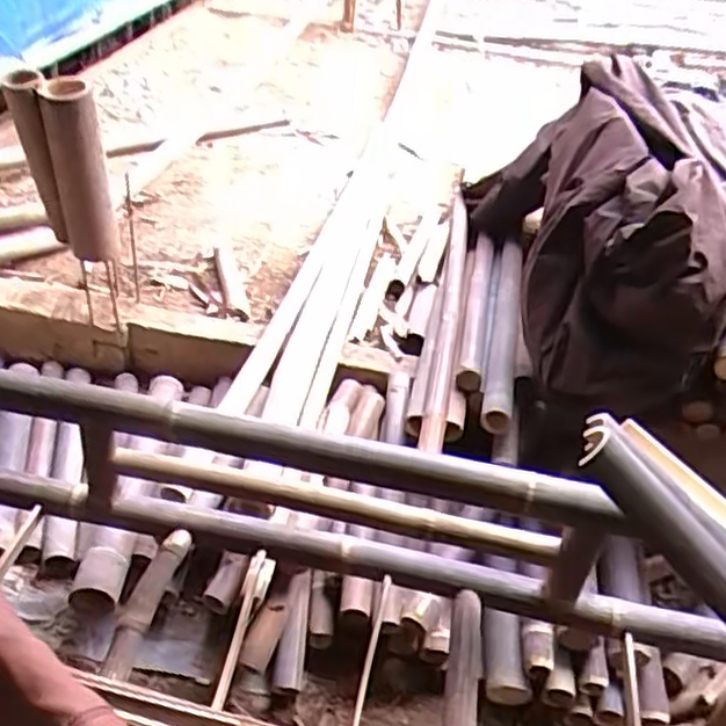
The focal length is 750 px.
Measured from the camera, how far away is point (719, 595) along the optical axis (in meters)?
0.88

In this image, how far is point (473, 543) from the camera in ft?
3.99

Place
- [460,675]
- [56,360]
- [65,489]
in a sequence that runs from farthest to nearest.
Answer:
[56,360] → [65,489] → [460,675]

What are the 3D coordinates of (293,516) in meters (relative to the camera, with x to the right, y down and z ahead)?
(-0.123, 0.274, 1.330)

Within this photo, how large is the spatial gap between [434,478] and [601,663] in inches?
23.26

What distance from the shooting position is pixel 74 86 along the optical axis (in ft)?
4.60

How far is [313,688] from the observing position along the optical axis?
143.7 cm

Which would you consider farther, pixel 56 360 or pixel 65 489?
pixel 56 360

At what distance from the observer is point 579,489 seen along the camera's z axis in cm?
111.8

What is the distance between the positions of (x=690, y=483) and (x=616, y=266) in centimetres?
55.2

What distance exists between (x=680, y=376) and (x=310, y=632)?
2.856ft

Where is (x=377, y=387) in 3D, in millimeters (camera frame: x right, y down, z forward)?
(36, 62, 1851)

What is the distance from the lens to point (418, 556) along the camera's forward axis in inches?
51.99

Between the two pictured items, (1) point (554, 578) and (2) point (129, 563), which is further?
(2) point (129, 563)

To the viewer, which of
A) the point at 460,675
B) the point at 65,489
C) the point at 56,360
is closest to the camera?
the point at 460,675

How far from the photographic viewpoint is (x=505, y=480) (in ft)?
3.71

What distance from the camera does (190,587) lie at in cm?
152.8

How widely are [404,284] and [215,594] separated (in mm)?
1090

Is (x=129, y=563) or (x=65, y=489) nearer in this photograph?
(x=65, y=489)

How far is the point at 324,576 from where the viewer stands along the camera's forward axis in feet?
5.01

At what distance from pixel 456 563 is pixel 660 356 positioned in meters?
0.54

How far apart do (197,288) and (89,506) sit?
0.88m

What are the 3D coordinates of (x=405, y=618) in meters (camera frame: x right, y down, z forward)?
(0.080, 0.482, 1.408)
